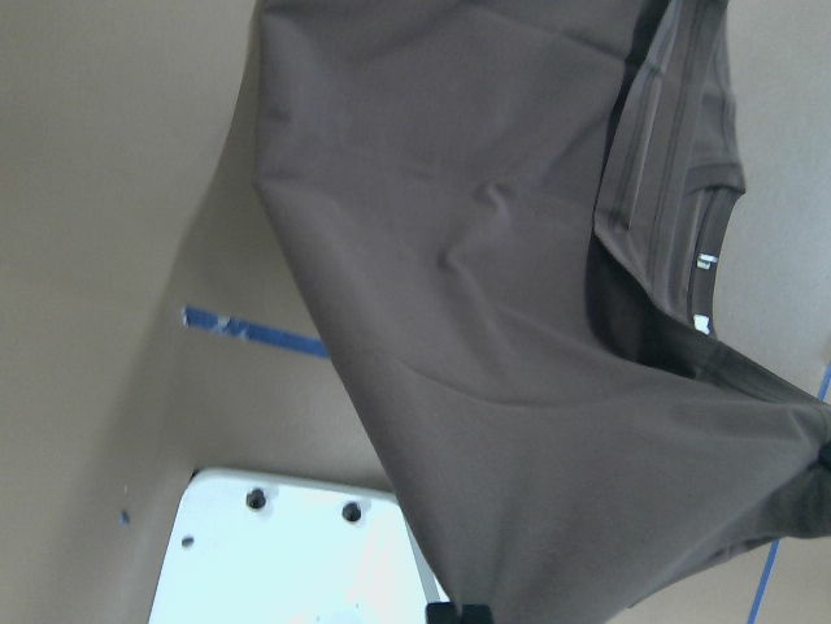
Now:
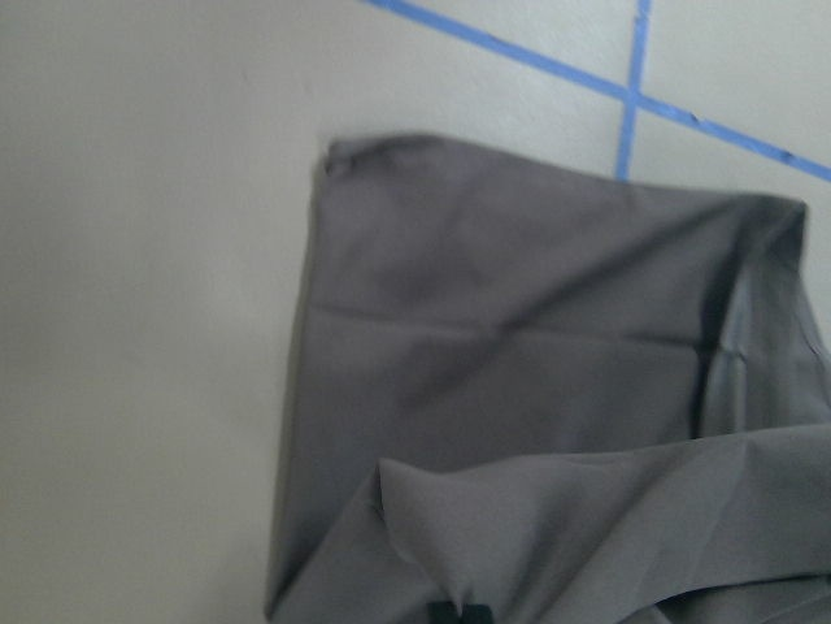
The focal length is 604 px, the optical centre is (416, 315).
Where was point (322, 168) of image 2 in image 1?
out of view
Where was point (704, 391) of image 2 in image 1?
[624, 100]
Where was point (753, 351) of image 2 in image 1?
[670, 72]
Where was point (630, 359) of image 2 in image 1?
[567, 55]
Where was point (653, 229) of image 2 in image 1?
out of view
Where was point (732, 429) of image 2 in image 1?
[642, 138]
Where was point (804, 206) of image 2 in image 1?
out of view
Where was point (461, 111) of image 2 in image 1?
out of view
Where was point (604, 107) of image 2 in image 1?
out of view
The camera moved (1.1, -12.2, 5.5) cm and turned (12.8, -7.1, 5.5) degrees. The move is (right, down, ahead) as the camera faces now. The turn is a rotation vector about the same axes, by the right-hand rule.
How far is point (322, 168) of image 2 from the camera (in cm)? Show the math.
Same point in image 1: out of view, so can't triangulate
Estimated depth ≈ 33.3 cm
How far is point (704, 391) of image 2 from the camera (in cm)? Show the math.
Same point in image 1: (624, 100)
Lens distortion: small
Corrected for the turn = (624, 100) rotated by (-12.8, 7.1, -5.5) degrees = (682, 214)
Disparity in y = 214 − 391 = -177 px
Pixels from centre = 214 − 315 = -101 px
Depth = (focal length × move down − pixels from centre × move ahead) ÷ disparity = (604 × (-12.2) − (-101) × 5.5) ÷ (-177) = (-7368.8 − (-555.5)) ÷ (-177) = -6813.3 ÷ (-177) = 38.5 cm
